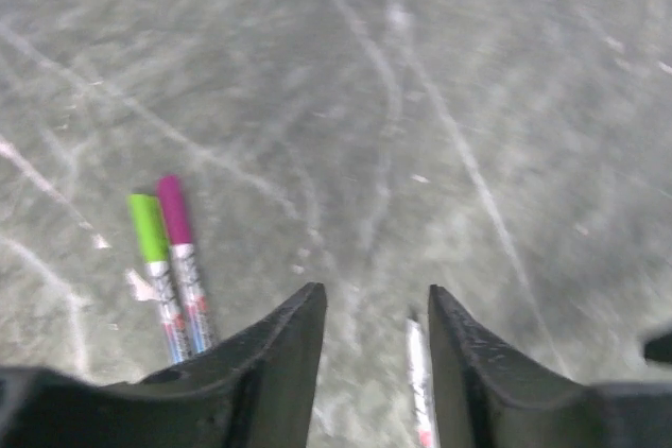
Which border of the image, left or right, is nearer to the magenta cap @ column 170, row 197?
left
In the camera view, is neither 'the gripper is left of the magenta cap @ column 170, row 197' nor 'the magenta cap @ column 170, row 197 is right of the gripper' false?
no
